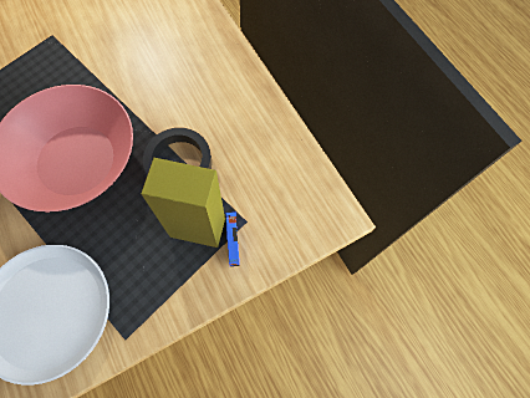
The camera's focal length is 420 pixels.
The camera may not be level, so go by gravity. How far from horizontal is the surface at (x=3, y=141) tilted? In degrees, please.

58

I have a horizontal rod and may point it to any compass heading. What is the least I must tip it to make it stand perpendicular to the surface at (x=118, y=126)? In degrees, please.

39

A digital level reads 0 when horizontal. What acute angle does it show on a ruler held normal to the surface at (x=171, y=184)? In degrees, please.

90

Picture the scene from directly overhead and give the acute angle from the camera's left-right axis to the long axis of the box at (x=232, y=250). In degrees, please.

84

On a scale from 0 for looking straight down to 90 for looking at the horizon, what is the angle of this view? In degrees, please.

20

